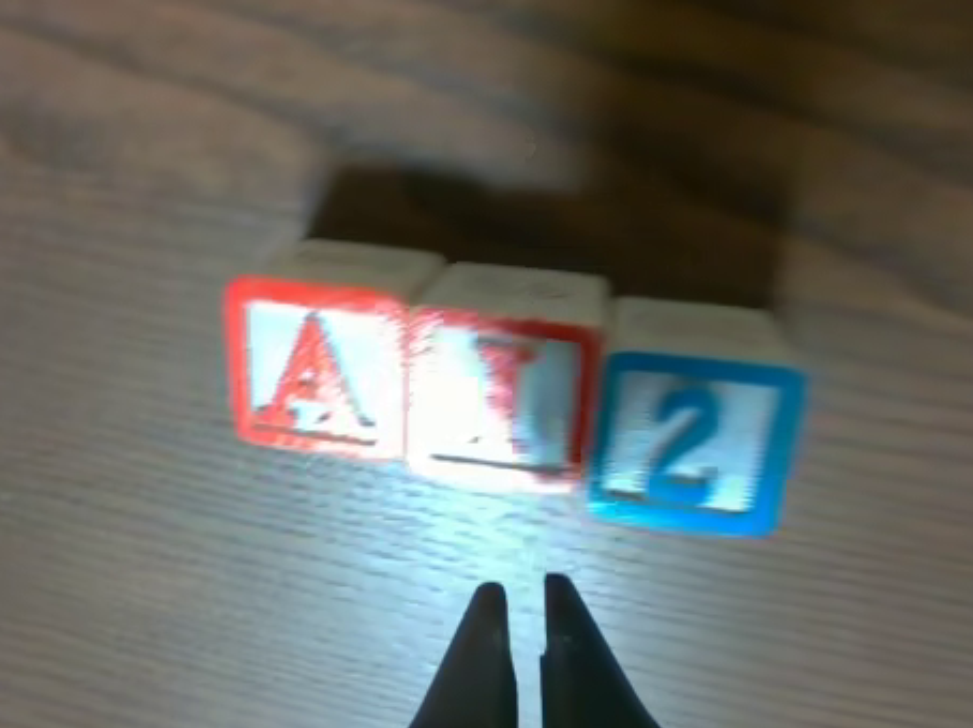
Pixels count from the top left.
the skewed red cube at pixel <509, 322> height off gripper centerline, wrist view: 4 centimetres up.
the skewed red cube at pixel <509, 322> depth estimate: 10 centimetres.
